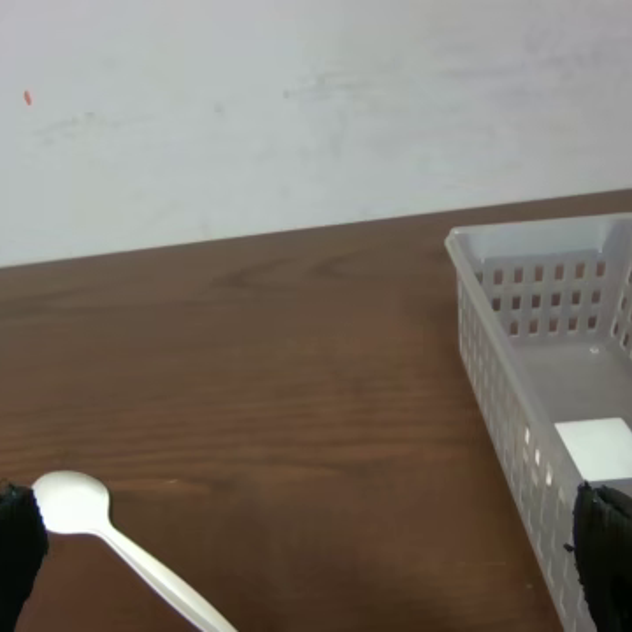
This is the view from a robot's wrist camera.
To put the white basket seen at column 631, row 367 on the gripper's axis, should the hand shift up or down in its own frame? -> Down.
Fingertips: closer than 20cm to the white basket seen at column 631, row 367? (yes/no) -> No.
